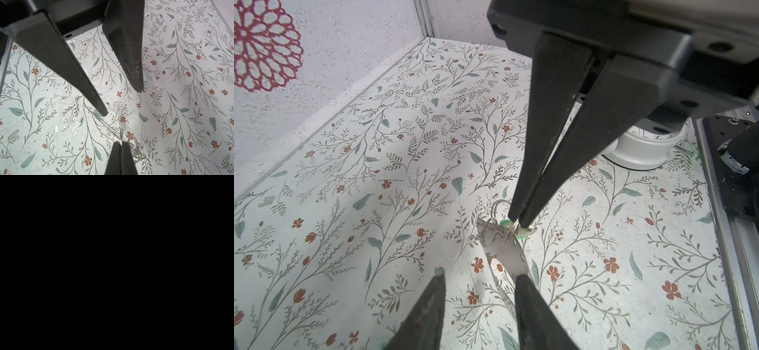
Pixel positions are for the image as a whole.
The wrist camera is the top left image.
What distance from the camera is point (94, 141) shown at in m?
0.250

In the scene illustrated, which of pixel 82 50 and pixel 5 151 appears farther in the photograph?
pixel 82 50

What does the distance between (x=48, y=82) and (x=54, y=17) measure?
255mm

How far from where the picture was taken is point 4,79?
28.3cm

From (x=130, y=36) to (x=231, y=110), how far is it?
14.85 inches

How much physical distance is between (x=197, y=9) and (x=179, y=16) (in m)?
0.097

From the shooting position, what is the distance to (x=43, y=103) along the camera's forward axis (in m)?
0.269

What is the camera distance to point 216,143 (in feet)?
0.874

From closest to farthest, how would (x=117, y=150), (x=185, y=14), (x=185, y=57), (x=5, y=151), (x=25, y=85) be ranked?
1. (x=117, y=150)
2. (x=5, y=151)
3. (x=25, y=85)
4. (x=185, y=57)
5. (x=185, y=14)

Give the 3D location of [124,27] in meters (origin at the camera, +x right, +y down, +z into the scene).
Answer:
(0.005, -0.038, 0.078)

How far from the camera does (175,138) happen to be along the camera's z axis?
0.264 m

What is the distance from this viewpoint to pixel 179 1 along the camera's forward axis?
0.436 meters

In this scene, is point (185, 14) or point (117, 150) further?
point (185, 14)

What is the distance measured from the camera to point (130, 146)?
25.3 centimetres

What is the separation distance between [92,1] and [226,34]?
53.4 cm

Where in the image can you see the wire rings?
[136, 151]

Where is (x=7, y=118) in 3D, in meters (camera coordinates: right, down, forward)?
(-0.230, 0.060, 0.255)

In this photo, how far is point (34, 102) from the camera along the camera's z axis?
0.881 feet
